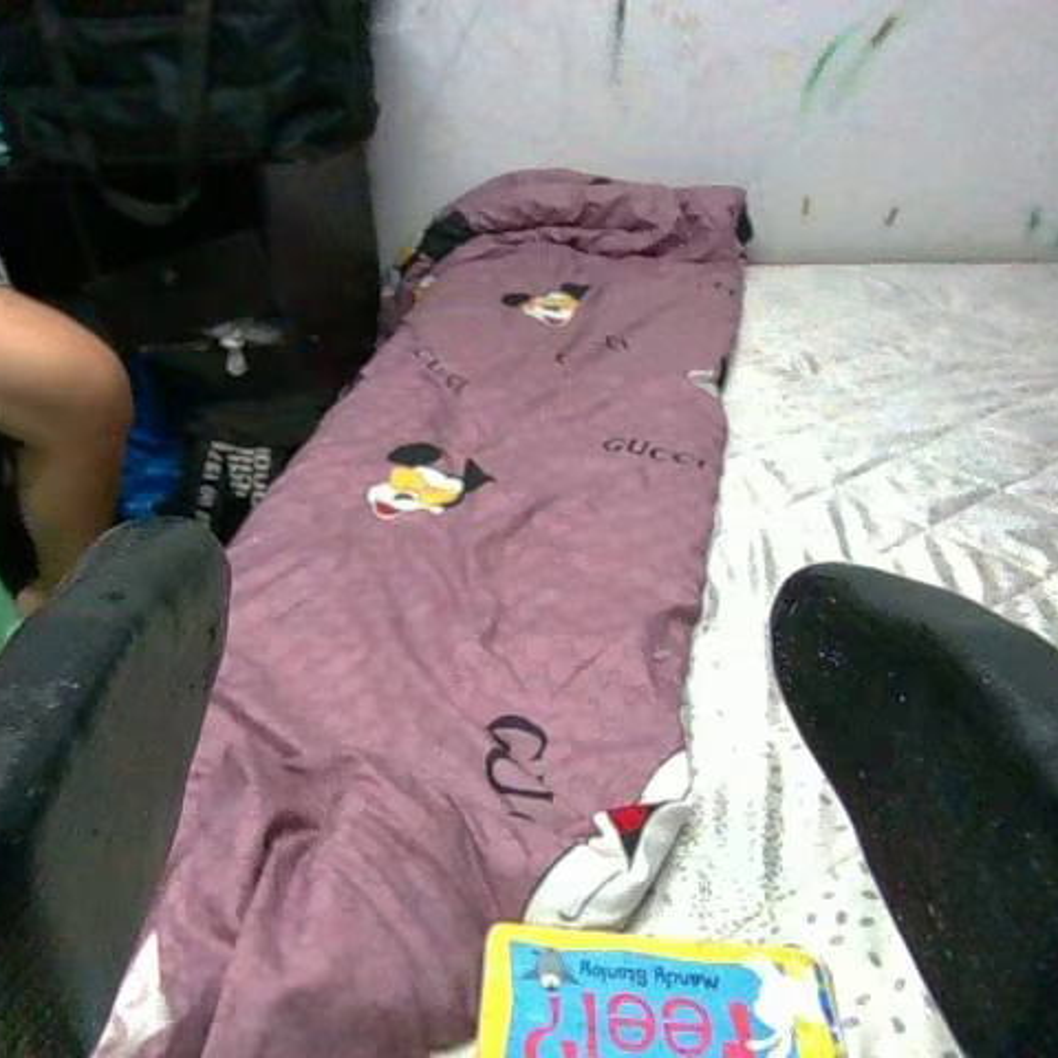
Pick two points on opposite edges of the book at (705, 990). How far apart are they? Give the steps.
Real size ≈ 16.8 cm
Edges: (481, 990), (832, 990)
Size in pixels = 832 − 481 = 351 px
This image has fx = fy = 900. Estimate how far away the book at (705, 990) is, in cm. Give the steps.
Distance = focal length × real size / size in pixels = 900 × 16.8 / 351 = 43.1 cm
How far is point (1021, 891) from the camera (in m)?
0.064
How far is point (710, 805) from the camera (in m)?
0.529
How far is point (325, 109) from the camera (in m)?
1.085
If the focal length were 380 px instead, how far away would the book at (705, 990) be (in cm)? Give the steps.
Distance = focal length × real size / size in pixels = 380 × 16.8 / 351 = 18.2 cm
